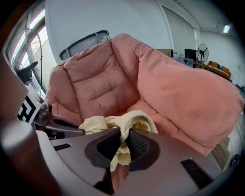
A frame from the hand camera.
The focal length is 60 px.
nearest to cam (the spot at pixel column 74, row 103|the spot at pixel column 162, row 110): The spot at pixel column 162, row 110.
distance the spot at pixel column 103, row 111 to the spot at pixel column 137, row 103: 20.0 cm.
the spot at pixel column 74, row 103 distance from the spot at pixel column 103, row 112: 19.0 cm.
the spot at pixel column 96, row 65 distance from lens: 32.2 cm.
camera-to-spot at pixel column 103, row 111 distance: 32.0 cm.
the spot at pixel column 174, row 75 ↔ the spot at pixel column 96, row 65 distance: 39.9 cm.
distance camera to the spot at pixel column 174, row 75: 13.0 cm.
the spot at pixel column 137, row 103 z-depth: 31.5 cm.
